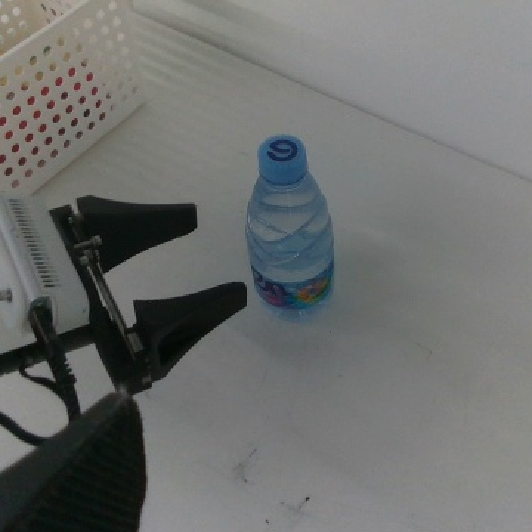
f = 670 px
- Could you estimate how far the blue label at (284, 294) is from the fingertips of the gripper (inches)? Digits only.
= 15.1
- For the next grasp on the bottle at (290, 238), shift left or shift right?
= left
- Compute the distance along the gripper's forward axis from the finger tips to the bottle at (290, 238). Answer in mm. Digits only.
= 334
